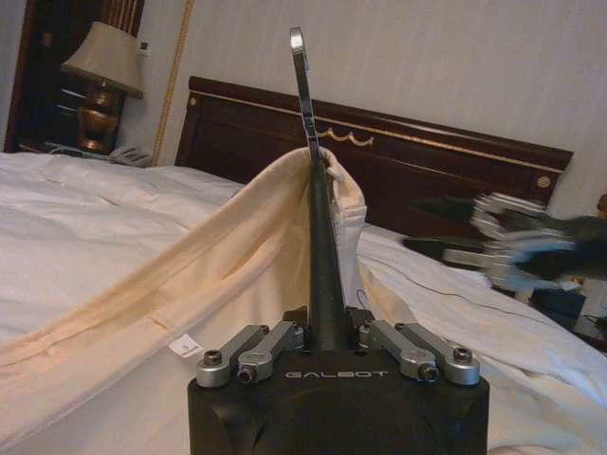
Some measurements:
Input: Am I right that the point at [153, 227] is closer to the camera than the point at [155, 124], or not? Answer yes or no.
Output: Yes.
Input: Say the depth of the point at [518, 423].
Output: Around 40.4 centimetres.
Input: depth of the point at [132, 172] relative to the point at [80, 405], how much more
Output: Around 113.5 centimetres.
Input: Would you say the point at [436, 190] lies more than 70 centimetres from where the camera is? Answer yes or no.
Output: Yes.
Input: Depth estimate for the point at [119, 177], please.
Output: Around 114.0 centimetres.
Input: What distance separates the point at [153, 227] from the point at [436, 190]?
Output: Around 127.5 centimetres.
